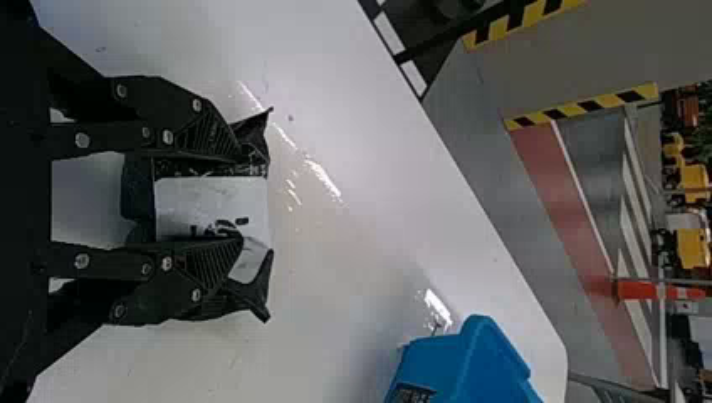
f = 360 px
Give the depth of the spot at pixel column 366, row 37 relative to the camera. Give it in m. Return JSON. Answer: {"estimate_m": 0.336}
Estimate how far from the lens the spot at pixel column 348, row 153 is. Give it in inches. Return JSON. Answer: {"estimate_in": 11.9}
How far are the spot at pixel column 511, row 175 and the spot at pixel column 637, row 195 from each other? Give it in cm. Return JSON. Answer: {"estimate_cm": 495.6}
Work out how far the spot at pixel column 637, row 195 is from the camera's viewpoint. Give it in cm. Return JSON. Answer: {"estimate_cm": 590.1}
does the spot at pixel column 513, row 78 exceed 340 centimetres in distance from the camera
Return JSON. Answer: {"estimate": false}
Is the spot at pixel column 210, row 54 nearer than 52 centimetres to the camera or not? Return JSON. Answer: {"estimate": true}
